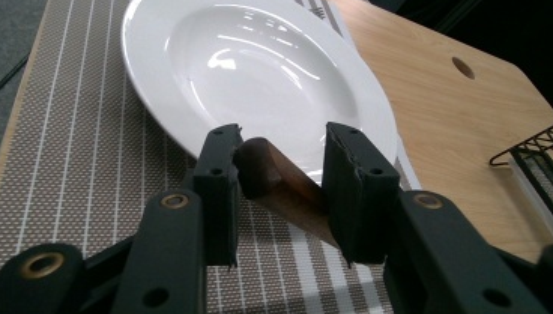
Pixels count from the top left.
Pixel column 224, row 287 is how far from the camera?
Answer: around 169 mm
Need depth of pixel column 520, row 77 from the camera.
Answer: around 663 mm
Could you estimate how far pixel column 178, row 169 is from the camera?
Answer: around 193 mm
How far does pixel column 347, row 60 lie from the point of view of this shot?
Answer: around 295 mm
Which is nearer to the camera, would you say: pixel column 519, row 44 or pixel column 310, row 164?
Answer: pixel column 310, row 164
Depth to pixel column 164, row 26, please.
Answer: around 209 mm
